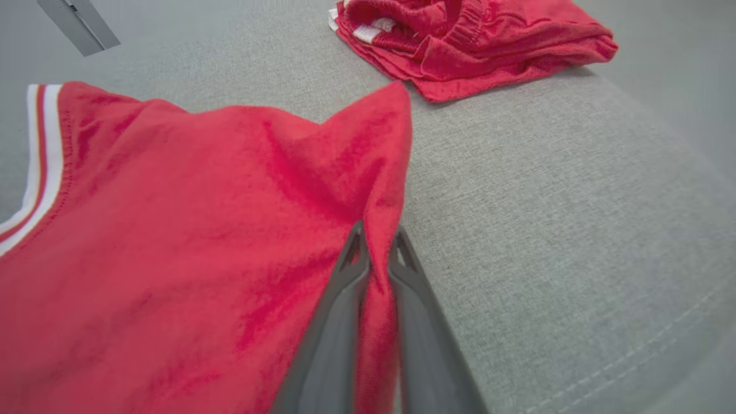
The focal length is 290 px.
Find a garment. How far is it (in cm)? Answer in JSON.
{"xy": [461, 46], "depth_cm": 17.4}
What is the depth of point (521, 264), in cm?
12.4
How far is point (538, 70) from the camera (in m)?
0.191
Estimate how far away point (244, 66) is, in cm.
22.6
